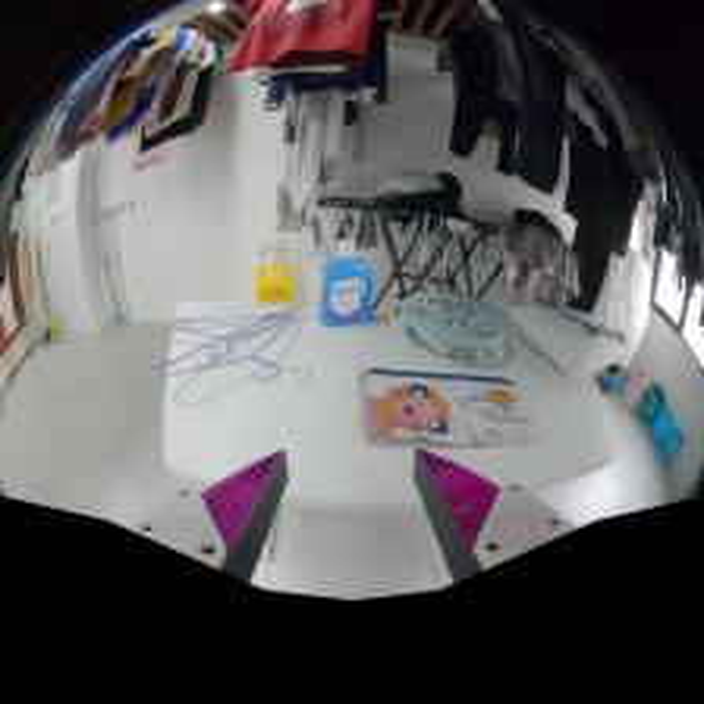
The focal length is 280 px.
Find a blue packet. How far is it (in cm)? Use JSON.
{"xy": [347, 290], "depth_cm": 70.7}
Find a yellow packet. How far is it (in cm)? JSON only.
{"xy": [275, 284], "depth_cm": 162.1}
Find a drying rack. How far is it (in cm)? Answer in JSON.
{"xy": [410, 262], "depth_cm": 174.5}
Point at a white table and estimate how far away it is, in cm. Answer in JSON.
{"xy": [347, 425], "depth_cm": 44.9}
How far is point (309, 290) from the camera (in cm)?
194.3
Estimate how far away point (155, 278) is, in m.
1.788
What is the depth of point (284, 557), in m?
0.834
